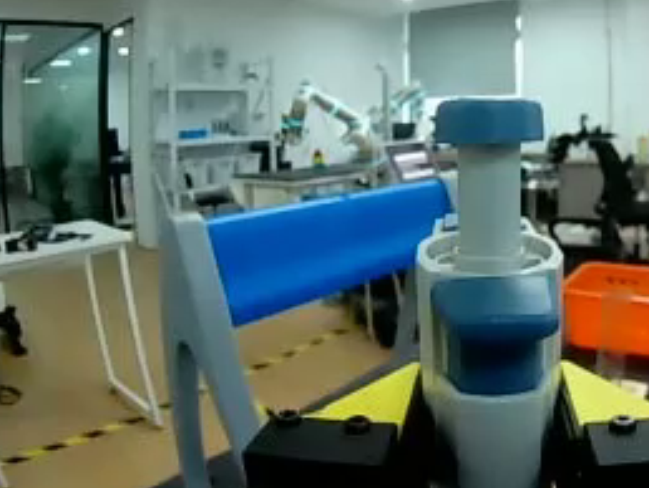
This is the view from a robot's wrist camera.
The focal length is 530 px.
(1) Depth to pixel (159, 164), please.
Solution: 4783 mm.
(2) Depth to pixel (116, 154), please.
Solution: 5810 mm.
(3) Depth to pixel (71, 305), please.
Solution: 3334 mm.
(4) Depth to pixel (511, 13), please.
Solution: 5134 mm.
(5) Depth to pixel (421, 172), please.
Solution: 2564 mm.
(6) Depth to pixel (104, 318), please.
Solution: 3165 mm.
